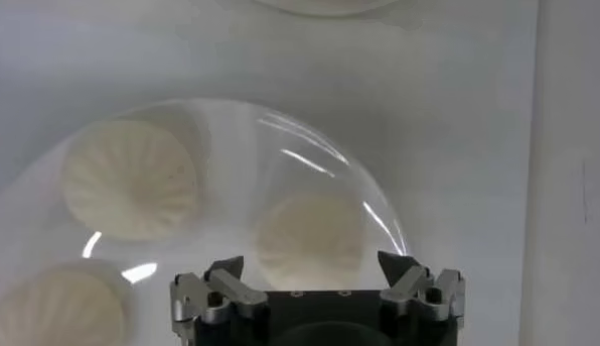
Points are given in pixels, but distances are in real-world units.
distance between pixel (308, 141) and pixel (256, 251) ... 91 mm
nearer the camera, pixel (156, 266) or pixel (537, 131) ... Pixel (156, 266)
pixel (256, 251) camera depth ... 249 mm
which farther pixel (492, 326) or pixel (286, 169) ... Pixel (492, 326)
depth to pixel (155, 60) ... 246 mm
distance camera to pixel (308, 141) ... 244 mm
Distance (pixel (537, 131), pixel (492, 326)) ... 183 mm
